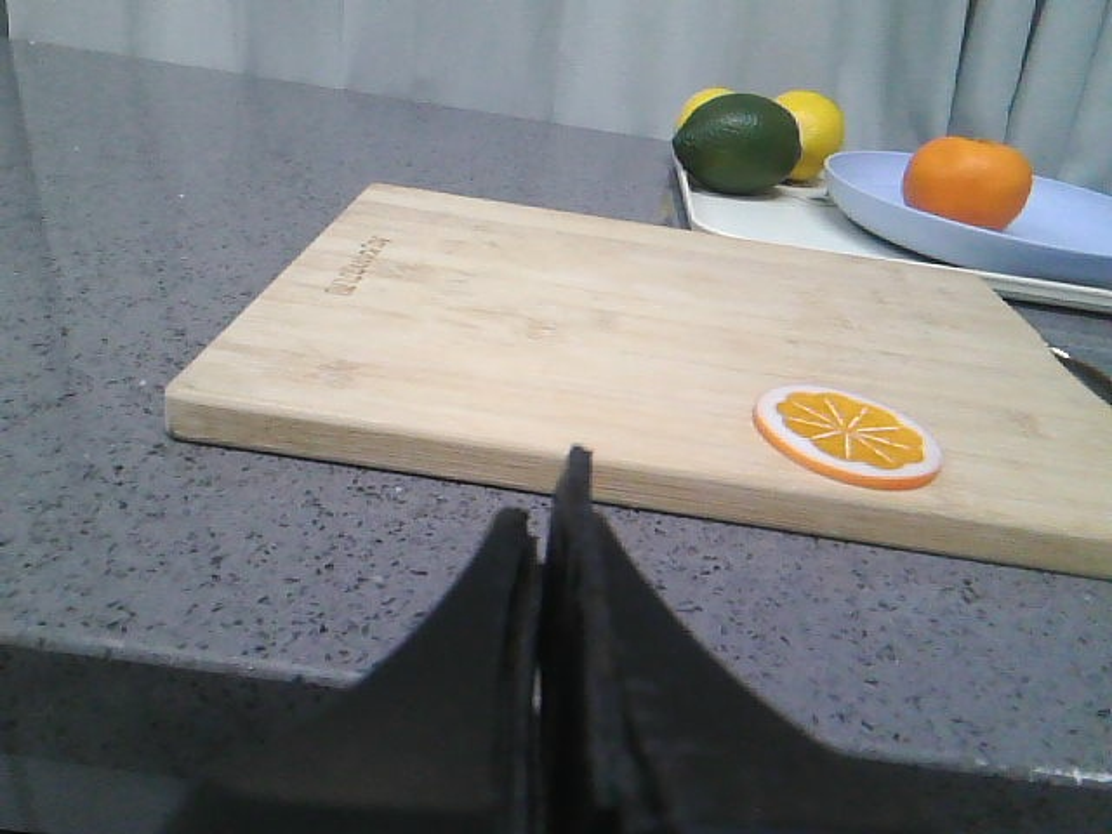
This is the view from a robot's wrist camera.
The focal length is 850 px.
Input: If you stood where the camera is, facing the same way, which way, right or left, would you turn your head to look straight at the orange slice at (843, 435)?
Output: right
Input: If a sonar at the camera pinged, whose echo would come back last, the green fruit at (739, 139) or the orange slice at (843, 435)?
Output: the green fruit
